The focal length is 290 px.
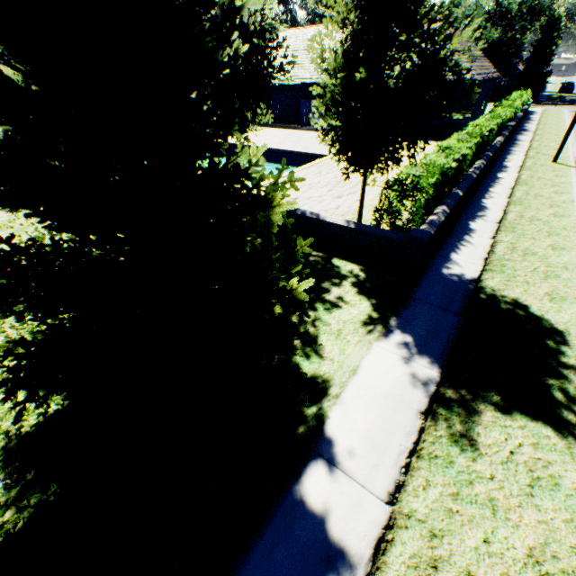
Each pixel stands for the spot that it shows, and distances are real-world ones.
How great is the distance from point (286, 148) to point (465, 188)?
1302 cm

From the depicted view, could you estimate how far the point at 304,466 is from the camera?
370cm

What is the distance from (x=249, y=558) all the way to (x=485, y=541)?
250 cm

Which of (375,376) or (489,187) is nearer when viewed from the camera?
(375,376)

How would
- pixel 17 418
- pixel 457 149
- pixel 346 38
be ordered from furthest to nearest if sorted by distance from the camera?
pixel 457 149 > pixel 346 38 > pixel 17 418

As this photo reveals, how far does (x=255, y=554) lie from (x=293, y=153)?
796 inches

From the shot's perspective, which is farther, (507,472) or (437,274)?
(437,274)

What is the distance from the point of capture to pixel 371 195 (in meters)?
12.0

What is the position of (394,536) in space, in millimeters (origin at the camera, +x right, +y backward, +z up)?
(1151, -3109, -2687)

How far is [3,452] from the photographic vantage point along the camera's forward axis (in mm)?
3996

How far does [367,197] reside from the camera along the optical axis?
1179 cm

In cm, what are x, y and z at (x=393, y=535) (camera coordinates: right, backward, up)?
(114, -312, -268)

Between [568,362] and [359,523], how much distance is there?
449 centimetres

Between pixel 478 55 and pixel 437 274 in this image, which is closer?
pixel 478 55

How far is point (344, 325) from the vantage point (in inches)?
231

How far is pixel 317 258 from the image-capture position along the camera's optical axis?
8023 millimetres

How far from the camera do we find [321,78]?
625cm

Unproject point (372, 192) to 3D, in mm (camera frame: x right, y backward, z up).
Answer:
(3595, -12305, 4095)

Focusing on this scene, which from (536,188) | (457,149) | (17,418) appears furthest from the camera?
(536,188)

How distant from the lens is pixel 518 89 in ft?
143

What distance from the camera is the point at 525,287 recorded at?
6.54 metres

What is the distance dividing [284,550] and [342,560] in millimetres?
602

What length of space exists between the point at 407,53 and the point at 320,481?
8.33 meters
